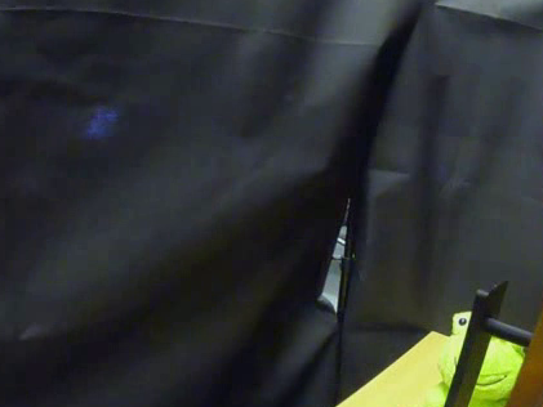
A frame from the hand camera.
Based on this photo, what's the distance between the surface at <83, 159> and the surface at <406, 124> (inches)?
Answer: About 21.4 inches.
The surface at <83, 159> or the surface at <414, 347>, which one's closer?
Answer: The surface at <83, 159>.
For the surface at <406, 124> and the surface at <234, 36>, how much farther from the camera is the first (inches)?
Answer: About 8.5 inches.
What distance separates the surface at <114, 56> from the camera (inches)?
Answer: About 16.1 inches.
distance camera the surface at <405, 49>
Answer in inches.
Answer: About 27.2 inches.
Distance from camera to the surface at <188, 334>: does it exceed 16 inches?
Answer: Yes.
